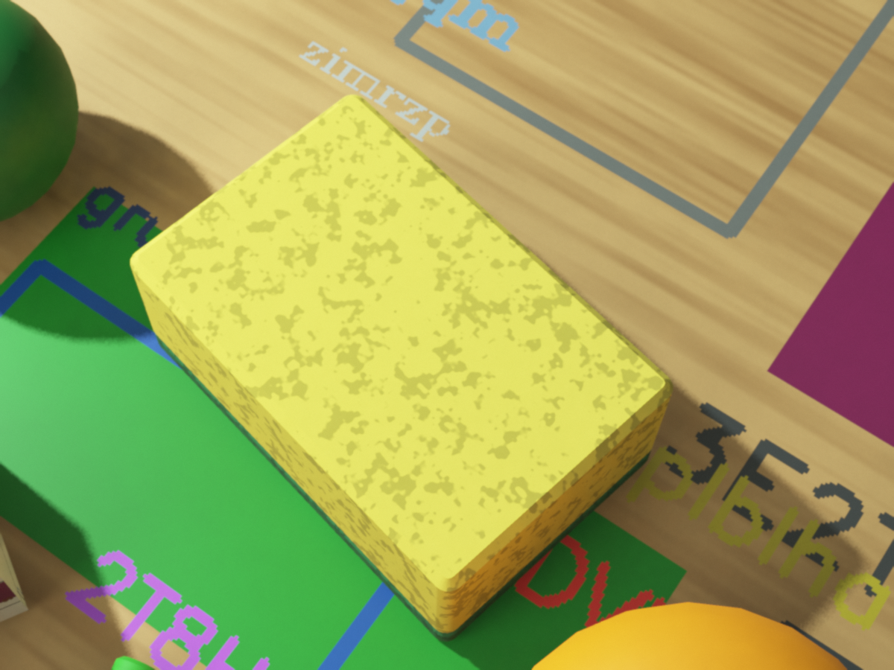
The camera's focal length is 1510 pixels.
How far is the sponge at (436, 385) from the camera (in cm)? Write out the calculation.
Real size ≈ 10.7 cm
Edges: (238, 176), (572, 529)
Size in pixels = √((572 - 238)² + (529 - 176)²) = 486 px
Distance = focal length · real size / size in pixels = 1510 · 10.7 / 486 = 33.2 cm
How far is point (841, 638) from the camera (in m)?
0.33
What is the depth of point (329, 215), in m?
0.33
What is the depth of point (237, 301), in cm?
31.8
